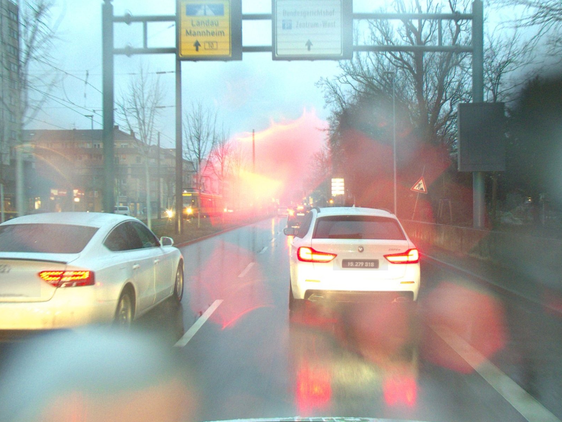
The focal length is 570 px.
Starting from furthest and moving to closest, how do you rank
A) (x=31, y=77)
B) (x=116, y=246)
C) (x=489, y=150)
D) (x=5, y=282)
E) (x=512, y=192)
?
1. (x=512, y=192)
2. (x=489, y=150)
3. (x=31, y=77)
4. (x=116, y=246)
5. (x=5, y=282)

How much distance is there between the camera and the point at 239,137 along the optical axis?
1689 centimetres

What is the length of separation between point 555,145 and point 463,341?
668 inches

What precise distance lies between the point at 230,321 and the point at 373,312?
6.28 feet

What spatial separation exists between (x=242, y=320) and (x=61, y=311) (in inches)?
107

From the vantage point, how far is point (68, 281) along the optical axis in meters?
4.89

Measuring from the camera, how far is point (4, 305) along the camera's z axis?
4.68 m

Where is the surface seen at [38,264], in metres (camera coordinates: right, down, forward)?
(-2.04, 0.43, 4.84)

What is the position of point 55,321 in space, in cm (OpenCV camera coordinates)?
(-187, 87, 477)

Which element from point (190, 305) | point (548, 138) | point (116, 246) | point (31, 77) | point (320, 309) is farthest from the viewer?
point (548, 138)

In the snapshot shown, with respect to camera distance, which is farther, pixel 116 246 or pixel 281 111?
pixel 281 111

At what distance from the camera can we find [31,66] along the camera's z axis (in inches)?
468

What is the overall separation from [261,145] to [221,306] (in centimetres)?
884

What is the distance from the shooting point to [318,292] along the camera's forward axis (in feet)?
23.2

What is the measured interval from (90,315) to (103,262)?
0.55m

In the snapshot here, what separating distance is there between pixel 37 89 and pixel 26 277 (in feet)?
28.0

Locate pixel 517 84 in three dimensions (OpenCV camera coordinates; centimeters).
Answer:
(789, -403, 1873)

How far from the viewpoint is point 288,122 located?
16793 mm

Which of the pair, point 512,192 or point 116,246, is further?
point 512,192

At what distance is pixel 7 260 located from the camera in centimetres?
475

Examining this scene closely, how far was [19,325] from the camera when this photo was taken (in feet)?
15.3

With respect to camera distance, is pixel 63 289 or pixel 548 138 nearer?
pixel 63 289

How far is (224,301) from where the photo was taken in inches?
352
